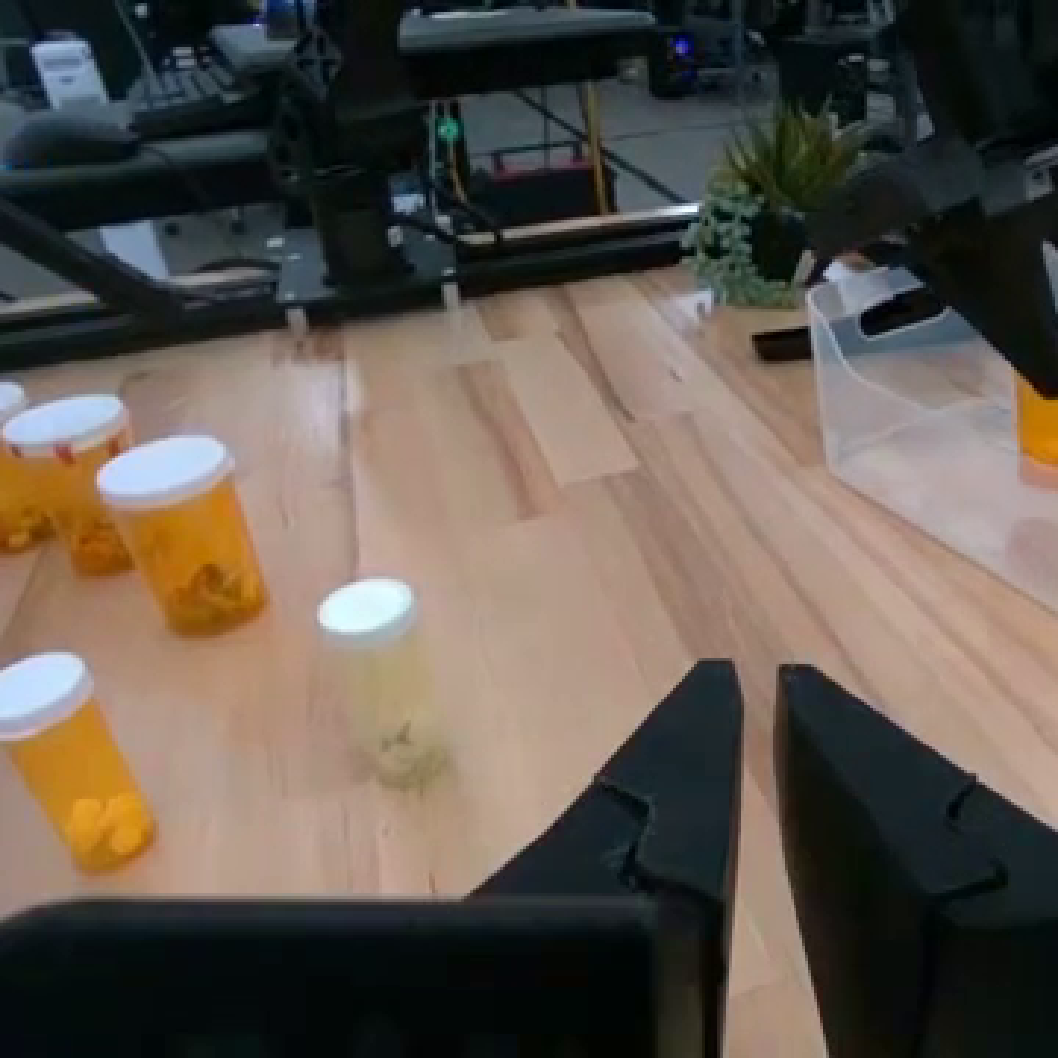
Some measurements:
Operator: If this picture were rotated 180 degrees, would the small pale bottle at (371,606) end up to the left or right of the white cap at (39,692)?
Robot: left
Operator: If a divider is placed between the small pale bottle at (371,606) and the white cap at (39,692), on which side of it in the image does the white cap at (39,692) end up, right or left?
Robot: left
